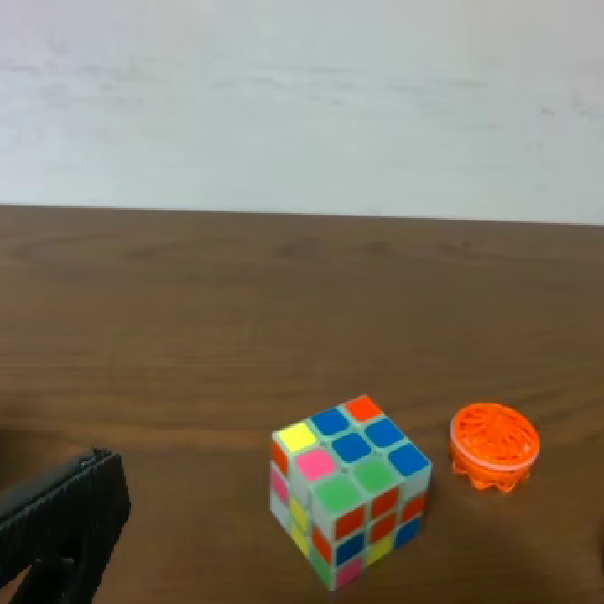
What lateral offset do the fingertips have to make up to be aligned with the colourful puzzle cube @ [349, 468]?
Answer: 12 millimeters to the left.
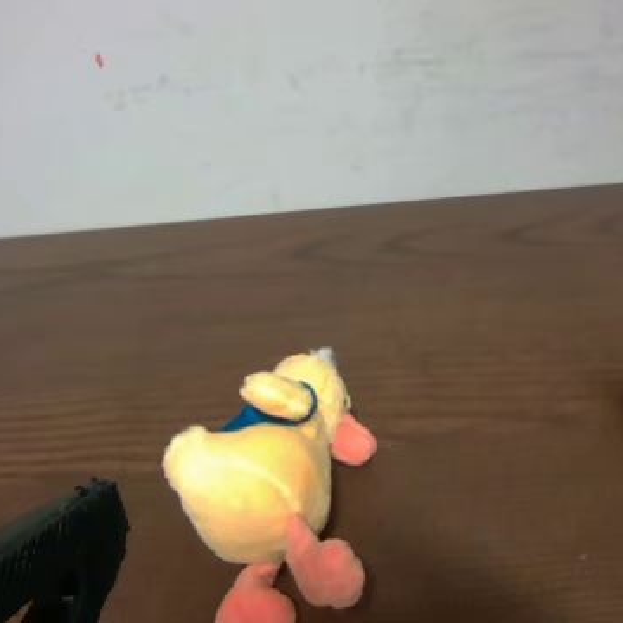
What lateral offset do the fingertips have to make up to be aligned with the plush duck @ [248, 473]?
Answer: 57 millimeters to the left.
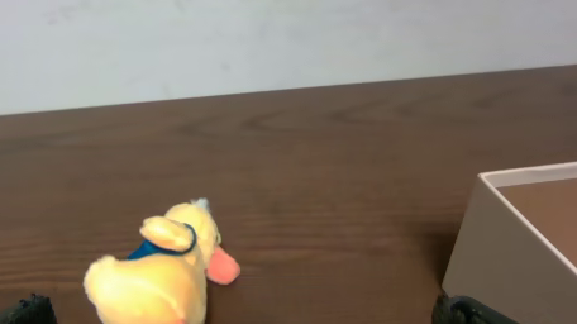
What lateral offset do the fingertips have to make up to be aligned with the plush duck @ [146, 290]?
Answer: 57 millimeters to the left.
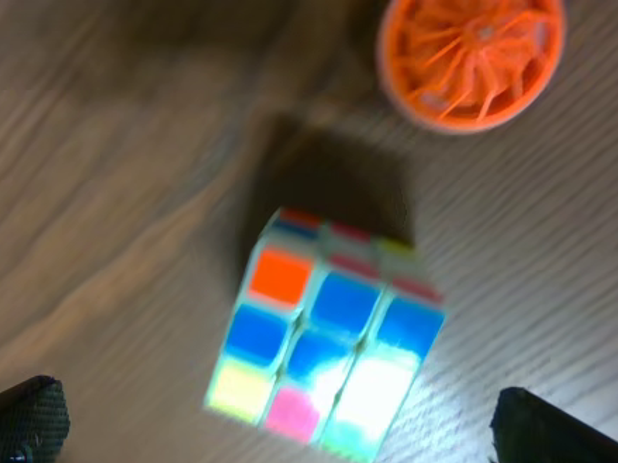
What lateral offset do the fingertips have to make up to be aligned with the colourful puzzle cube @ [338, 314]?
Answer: 17 millimeters to the right.
